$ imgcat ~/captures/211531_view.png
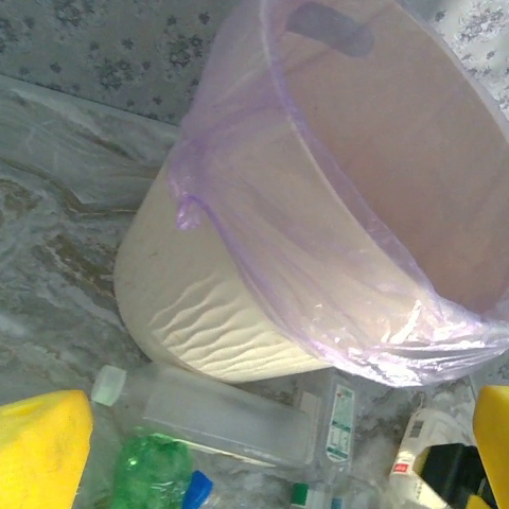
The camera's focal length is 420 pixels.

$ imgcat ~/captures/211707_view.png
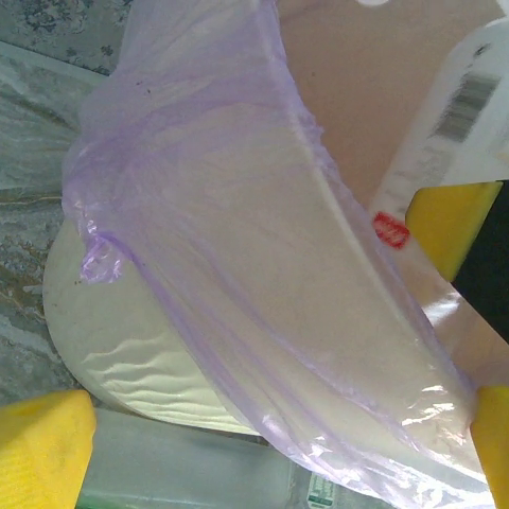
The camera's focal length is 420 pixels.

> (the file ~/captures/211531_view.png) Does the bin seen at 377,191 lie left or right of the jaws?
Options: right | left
right
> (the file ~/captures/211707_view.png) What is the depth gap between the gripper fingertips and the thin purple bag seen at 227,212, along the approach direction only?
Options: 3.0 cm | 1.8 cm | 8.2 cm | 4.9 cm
1.8 cm
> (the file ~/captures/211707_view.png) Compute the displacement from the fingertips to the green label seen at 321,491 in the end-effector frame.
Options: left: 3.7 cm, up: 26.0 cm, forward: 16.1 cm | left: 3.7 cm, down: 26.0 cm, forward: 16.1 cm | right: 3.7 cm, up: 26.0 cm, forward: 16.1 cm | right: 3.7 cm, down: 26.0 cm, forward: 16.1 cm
right: 3.7 cm, down: 26.0 cm, forward: 16.1 cm
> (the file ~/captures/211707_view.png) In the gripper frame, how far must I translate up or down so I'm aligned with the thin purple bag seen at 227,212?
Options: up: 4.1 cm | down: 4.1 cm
up: 4.1 cm
